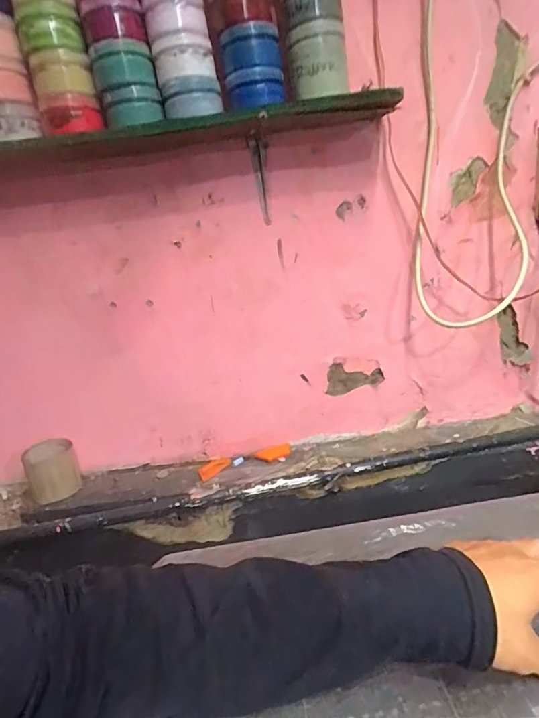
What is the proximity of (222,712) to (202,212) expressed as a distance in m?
0.717

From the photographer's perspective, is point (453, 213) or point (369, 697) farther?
point (453, 213)

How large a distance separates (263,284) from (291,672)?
0.649m

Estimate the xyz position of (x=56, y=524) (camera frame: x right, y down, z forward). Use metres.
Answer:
(-0.377, 0.292, 0.794)

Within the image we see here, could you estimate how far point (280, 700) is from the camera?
0.310m

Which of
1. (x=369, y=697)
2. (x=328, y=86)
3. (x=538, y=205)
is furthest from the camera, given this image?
(x=538, y=205)

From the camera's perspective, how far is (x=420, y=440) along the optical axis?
3.016 ft

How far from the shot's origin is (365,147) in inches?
30.46

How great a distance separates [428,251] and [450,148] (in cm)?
17.7

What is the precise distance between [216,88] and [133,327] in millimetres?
430

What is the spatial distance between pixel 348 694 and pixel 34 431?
77.9 cm

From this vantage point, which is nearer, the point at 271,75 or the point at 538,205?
the point at 271,75

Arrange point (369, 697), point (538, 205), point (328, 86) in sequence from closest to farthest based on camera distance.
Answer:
point (369, 697), point (328, 86), point (538, 205)

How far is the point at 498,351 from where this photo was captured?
2.893 ft

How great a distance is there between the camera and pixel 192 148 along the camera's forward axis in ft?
2.418

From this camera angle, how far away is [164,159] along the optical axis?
29.55 inches

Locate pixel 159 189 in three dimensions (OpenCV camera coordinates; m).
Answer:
(-0.202, -0.312, 0.824)

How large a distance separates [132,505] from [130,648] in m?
0.545

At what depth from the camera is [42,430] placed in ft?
2.920

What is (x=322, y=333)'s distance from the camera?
2.851 ft

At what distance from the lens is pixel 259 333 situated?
870mm

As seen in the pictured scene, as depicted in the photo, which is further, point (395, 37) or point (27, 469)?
point (27, 469)

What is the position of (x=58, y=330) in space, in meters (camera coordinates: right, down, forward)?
(-0.394, -0.053, 0.840)
